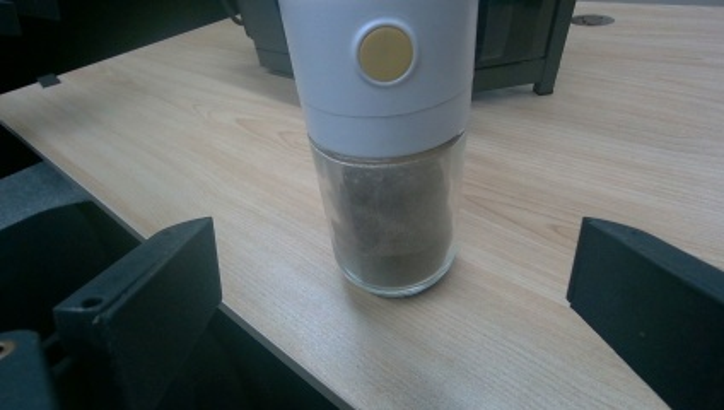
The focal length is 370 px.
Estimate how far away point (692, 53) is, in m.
0.34
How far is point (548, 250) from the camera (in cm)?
18.0
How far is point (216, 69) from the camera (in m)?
0.45
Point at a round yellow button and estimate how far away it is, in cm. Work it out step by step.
Pixel: (385, 46)
Edges: (385, 26), (385, 81)
Span in the image = 81 - 26 = 55 px
True span ≈ 1.3 cm
Depth = focal length * true span / span in the image = 370 * 1.3 / 55 = 8.7 cm
